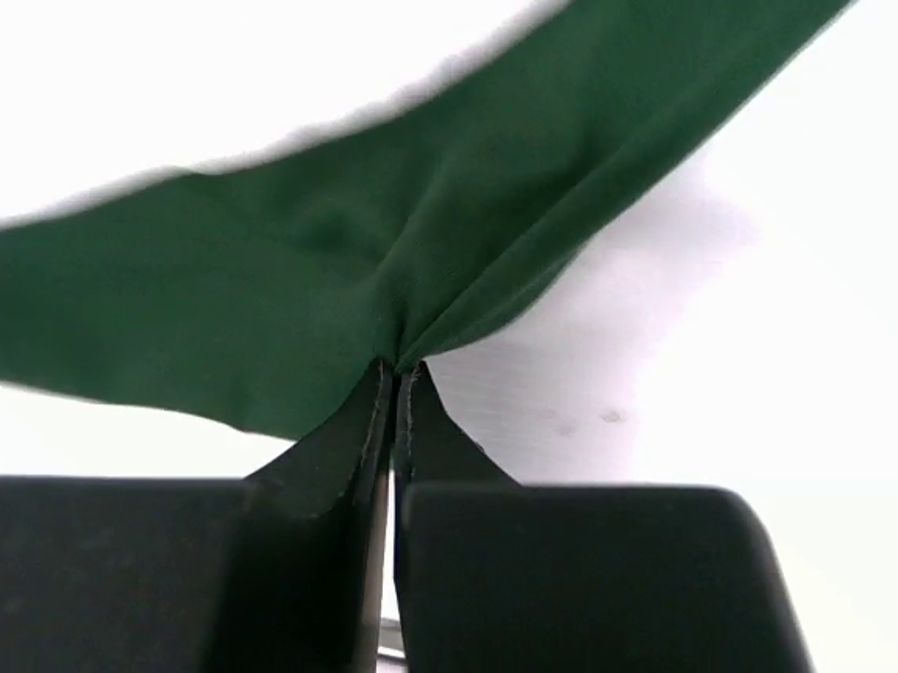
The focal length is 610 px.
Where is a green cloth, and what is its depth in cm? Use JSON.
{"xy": [236, 297], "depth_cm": 20.9}
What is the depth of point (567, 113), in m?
0.168
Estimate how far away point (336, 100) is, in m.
0.185
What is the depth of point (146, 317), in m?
0.218
